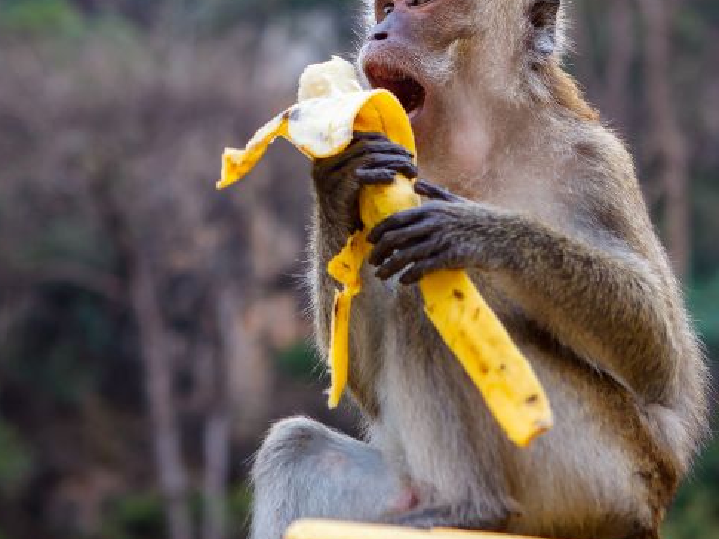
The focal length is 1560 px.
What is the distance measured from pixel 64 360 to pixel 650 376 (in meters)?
20.7

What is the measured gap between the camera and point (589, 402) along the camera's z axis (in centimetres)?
415

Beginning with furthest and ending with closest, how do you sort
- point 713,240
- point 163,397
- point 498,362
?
1. point 713,240
2. point 163,397
3. point 498,362

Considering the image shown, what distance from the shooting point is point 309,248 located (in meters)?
4.77

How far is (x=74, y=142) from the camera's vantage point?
22.6 meters

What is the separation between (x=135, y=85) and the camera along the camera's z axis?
2298 centimetres

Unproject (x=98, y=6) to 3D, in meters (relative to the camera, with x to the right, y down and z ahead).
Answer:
(-5.63, -5.67, 33.44)

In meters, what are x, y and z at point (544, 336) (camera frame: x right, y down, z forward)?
(0.50, 0.18, 4.22)

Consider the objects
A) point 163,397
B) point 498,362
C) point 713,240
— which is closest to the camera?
point 498,362

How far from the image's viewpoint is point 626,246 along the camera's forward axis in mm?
4364

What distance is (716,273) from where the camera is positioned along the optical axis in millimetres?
25951

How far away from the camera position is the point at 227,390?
897 inches

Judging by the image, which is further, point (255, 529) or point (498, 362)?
point (255, 529)

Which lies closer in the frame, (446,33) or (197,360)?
(446,33)

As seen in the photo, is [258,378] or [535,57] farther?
[258,378]

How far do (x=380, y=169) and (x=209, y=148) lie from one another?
19.5m

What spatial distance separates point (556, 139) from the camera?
4477mm

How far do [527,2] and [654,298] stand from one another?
112cm

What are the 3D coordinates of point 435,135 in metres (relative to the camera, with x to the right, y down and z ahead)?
(0.22, -0.39, 4.53)

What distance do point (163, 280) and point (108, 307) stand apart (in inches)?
74.3

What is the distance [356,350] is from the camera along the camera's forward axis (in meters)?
4.42

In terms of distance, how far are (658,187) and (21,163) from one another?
9.31 m

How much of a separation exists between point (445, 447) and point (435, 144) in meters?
0.96
